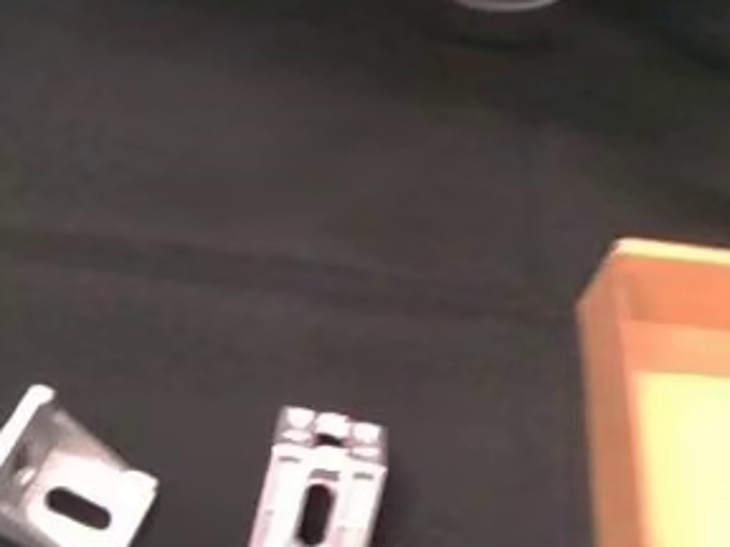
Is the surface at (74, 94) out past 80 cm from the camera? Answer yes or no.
no
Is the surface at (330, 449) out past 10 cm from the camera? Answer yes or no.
yes
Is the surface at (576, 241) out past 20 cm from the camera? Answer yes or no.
yes
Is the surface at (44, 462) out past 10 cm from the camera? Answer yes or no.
yes
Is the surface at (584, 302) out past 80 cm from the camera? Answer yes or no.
no
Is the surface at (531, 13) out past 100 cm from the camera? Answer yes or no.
no
